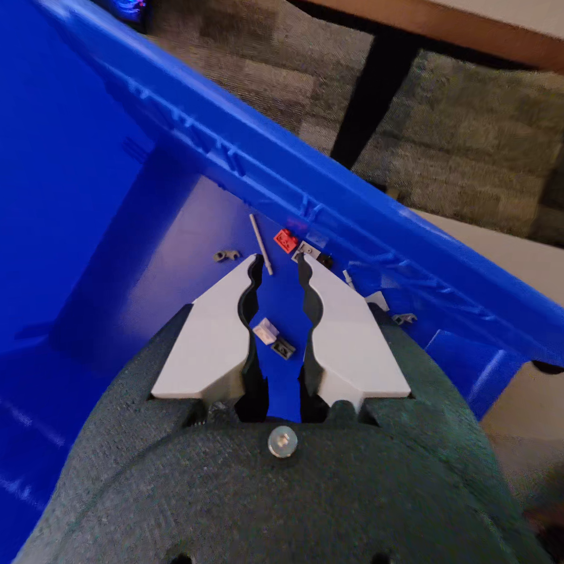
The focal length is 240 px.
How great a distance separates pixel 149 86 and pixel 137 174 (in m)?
0.099

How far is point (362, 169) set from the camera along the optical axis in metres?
0.958

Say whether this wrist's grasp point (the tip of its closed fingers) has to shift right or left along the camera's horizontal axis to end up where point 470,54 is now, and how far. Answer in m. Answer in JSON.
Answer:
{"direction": "right", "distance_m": 0.223}

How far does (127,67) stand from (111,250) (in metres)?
0.131

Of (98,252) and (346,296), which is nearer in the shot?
(346,296)

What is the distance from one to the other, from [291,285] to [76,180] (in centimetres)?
15.5

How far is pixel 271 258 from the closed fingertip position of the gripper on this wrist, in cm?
3.2

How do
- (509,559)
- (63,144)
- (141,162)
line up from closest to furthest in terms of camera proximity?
(509,559)
(63,144)
(141,162)

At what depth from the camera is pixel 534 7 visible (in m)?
0.226

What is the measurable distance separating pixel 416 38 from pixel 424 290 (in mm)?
368

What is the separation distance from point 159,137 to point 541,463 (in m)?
0.377

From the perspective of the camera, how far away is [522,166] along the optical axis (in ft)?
3.090

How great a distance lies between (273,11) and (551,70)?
1.128m

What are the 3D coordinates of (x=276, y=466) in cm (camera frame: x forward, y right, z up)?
(4.7, -0.1, -3.6)

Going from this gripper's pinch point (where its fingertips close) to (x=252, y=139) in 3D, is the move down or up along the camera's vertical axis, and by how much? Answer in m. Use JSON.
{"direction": "up", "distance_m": 0.038}

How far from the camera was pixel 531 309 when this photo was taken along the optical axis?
0.084m

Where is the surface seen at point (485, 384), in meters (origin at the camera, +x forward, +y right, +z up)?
(0.135, 0.116, -0.059)

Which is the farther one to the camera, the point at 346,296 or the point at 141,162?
the point at 141,162

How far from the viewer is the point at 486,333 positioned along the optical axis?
0.427ft

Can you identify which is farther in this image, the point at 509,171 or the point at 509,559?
the point at 509,171

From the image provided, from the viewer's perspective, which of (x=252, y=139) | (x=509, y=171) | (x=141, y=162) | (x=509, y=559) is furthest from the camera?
(x=509, y=171)

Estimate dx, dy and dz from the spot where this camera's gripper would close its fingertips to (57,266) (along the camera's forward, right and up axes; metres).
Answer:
(0.016, -0.159, -0.005)

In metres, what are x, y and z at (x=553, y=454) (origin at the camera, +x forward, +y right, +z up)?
(0.188, 0.216, -0.137)

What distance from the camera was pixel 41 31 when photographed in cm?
10.2

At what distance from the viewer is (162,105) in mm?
107

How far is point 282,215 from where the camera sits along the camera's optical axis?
0.153 m

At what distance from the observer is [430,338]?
0.182 meters
